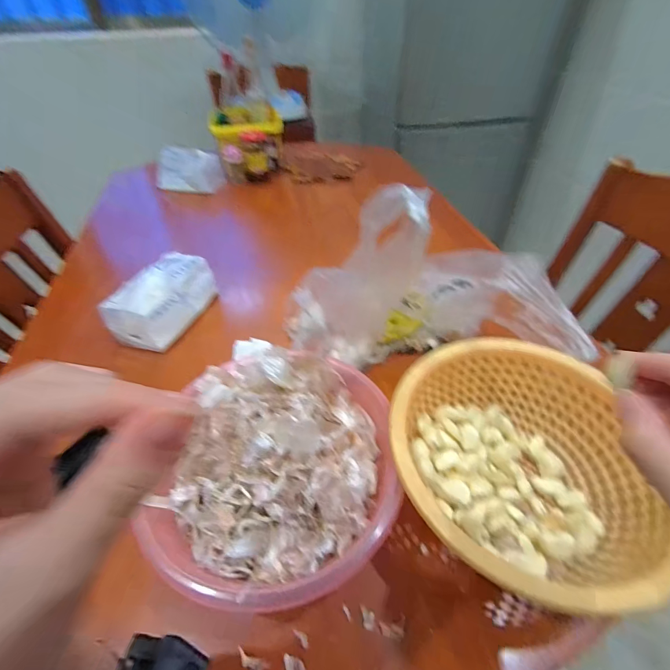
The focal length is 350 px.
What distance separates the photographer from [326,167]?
3.468 ft

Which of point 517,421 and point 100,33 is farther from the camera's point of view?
point 100,33

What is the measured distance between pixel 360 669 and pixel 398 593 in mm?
61

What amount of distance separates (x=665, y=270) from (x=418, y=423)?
1.942 ft

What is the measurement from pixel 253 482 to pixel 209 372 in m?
0.130

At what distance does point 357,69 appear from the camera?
1.723m

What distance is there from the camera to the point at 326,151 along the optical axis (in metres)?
1.101

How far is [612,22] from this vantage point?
113.5cm

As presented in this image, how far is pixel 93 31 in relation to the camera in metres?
1.546

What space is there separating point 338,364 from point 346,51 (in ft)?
5.923

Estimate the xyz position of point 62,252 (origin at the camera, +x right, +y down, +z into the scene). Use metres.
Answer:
(-0.578, -0.174, 0.748)

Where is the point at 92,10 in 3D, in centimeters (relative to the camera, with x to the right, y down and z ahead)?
(-101.0, -134.6, 148.2)

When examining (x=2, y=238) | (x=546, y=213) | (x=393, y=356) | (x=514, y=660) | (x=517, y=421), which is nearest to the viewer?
(x=514, y=660)

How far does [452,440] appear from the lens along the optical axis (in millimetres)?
374

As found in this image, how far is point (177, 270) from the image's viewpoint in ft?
1.798

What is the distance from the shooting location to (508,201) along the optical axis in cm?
171.6

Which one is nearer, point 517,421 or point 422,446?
point 422,446

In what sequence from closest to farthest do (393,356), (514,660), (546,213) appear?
1. (514,660)
2. (393,356)
3. (546,213)

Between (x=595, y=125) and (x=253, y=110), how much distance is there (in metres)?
1.154

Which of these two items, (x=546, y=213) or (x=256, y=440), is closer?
(x=256, y=440)

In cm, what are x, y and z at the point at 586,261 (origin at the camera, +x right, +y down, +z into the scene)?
(53.2, -15.5, 74.9)

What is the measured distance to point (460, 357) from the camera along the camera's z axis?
392 mm

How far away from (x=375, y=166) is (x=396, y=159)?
111 millimetres
